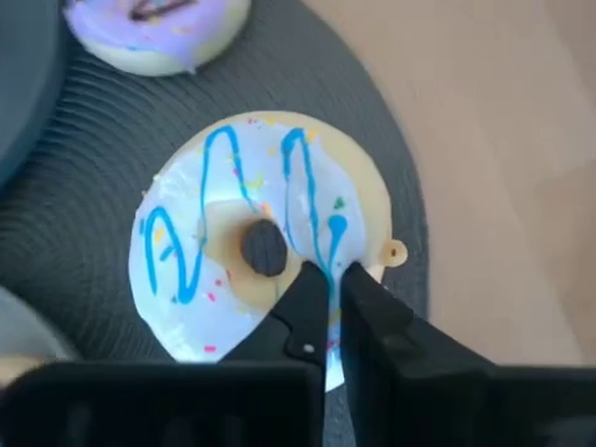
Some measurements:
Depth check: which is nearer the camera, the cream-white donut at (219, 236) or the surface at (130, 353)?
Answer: the cream-white donut at (219, 236)
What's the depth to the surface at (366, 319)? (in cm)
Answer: 7.5cm
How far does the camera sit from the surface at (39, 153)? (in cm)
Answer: 18.3cm
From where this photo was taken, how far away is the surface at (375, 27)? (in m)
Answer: 0.186m
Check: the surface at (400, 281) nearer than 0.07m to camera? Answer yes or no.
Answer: no
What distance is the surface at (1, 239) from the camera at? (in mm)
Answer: 176mm
